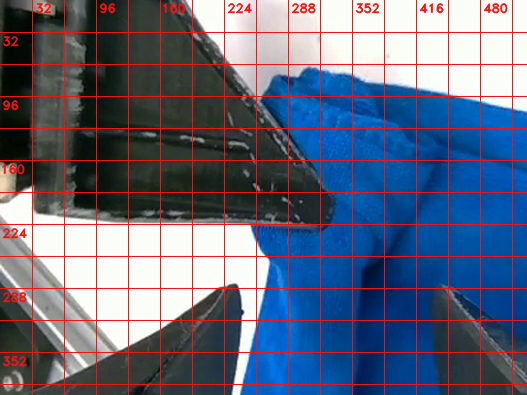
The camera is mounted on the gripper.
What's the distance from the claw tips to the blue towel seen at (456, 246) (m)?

Around 0.058 m, I'd say.

